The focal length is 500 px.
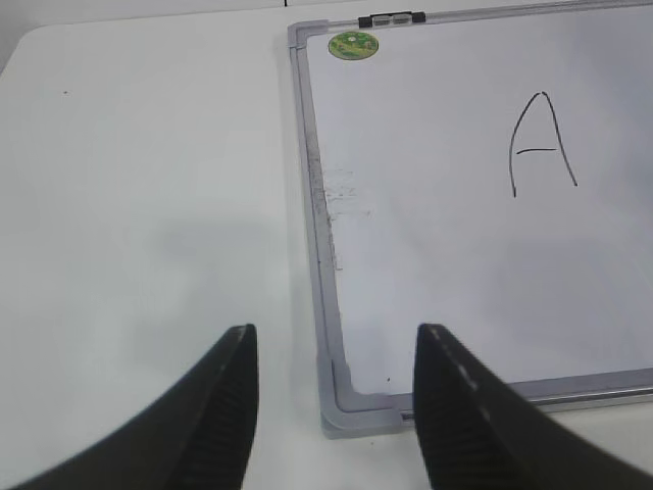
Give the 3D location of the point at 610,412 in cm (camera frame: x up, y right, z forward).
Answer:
(-11.0, 17.0, 30.3)

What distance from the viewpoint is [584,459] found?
6.7cm

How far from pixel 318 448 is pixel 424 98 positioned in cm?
33.4

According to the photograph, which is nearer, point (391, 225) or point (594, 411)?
point (594, 411)

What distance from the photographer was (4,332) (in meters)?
0.35

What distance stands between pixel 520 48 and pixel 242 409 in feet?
1.75

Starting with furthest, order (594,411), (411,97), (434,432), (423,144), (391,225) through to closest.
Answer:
(411,97), (423,144), (391,225), (594,411), (434,432)

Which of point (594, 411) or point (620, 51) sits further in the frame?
point (620, 51)

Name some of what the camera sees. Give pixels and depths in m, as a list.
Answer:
- blackboard (429, 255): 0.373 m

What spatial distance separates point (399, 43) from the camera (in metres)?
0.55

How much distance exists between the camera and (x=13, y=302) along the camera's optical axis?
366 mm

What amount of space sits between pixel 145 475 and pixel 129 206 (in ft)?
1.27

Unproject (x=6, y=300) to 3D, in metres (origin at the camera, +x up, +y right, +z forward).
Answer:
(-0.052, -0.232, 0.367)

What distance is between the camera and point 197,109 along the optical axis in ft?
1.63

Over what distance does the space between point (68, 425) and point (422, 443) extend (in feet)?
0.91

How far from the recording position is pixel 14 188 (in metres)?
0.44

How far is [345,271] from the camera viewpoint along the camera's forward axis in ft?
1.21

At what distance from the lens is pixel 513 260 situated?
367 mm
